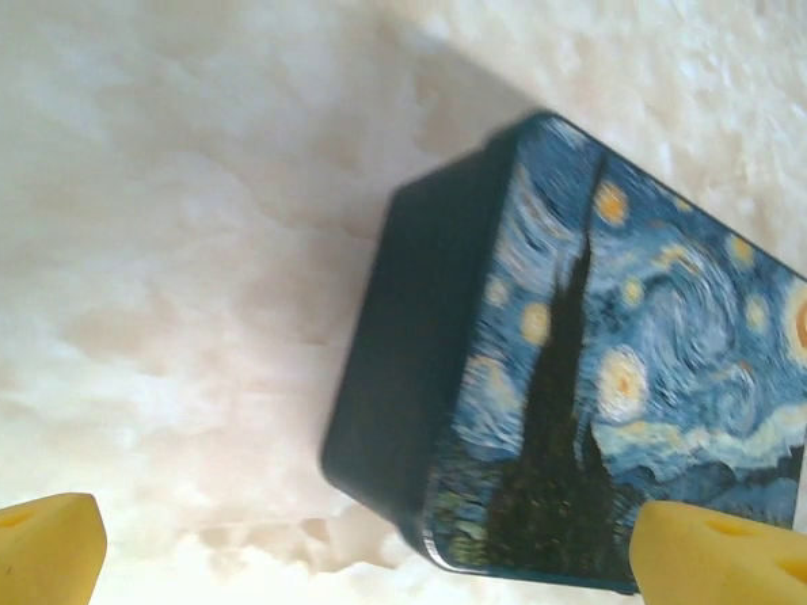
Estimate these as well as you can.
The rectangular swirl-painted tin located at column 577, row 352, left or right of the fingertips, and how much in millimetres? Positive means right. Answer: 60
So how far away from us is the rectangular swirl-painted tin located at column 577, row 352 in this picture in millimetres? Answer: 153
